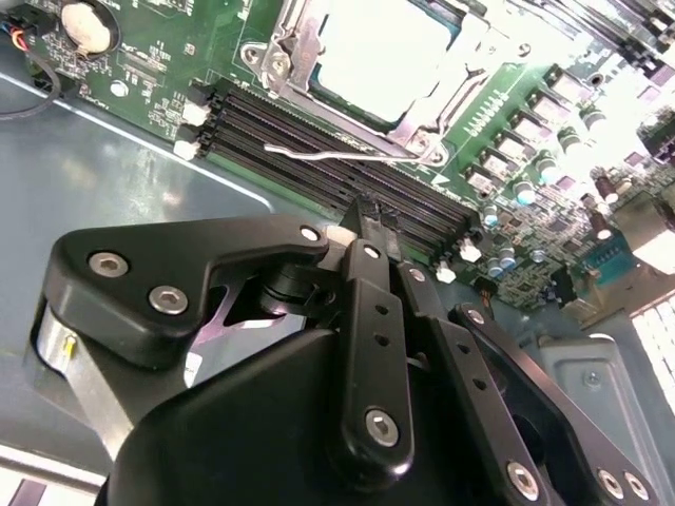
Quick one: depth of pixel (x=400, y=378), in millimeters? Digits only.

74

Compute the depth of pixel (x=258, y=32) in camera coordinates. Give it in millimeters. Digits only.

170

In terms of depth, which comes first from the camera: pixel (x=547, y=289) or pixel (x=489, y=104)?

pixel (x=489, y=104)

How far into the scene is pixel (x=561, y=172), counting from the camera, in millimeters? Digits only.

192

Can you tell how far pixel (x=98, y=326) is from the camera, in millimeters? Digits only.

67

